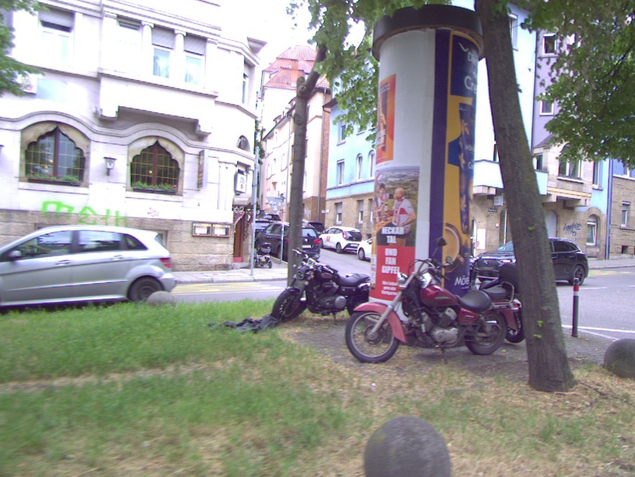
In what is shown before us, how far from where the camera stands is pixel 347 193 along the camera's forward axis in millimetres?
34819

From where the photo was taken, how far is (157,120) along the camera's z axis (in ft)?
56.0

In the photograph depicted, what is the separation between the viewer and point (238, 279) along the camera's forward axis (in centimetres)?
1532

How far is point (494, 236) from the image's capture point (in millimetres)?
25115

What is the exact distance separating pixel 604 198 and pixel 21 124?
102 feet

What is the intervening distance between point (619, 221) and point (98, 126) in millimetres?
31022

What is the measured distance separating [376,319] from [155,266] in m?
6.21

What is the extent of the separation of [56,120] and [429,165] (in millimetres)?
14028

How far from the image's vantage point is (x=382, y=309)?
505 centimetres

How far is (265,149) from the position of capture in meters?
62.1

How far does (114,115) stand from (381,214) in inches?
523

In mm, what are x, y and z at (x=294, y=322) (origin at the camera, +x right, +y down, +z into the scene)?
(-343, 1213, 7288)

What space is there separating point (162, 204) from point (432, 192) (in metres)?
13.3

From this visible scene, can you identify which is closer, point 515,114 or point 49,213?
point 515,114

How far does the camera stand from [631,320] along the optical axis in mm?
8400

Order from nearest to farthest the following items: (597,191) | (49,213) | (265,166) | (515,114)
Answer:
(515,114) < (49,213) < (597,191) < (265,166)

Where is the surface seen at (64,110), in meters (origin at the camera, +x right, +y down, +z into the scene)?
(-8.00, -3.90, 15.76)

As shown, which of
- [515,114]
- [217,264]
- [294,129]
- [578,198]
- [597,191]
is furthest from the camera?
[597,191]

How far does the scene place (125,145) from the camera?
1678 centimetres

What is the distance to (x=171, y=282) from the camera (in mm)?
10150

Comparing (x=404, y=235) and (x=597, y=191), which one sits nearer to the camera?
(x=404, y=235)

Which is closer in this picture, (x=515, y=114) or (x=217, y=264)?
(x=515, y=114)

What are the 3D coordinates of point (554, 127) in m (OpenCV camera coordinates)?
(2.92, -1.32, 5.77)
